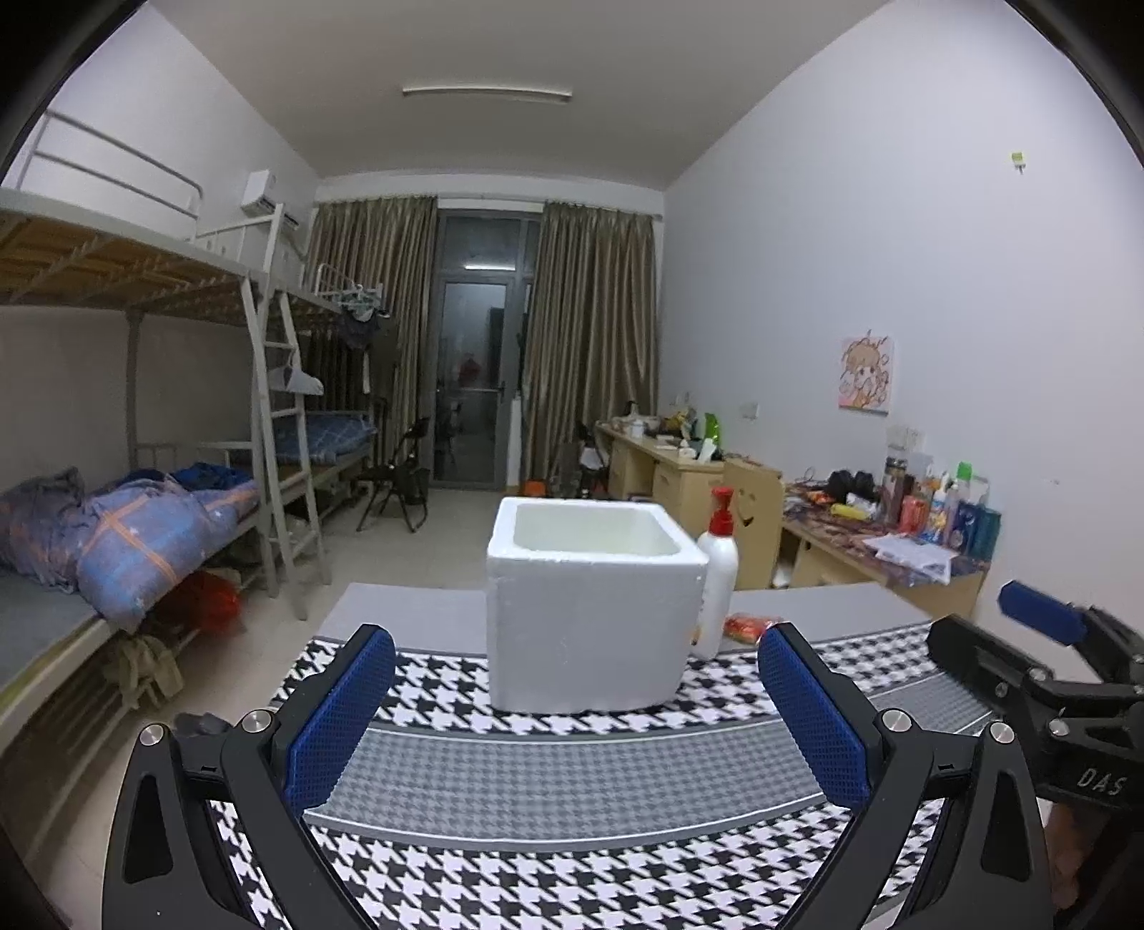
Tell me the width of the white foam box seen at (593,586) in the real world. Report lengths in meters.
0.173 meters
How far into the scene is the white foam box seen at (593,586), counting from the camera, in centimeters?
33.6 centimeters
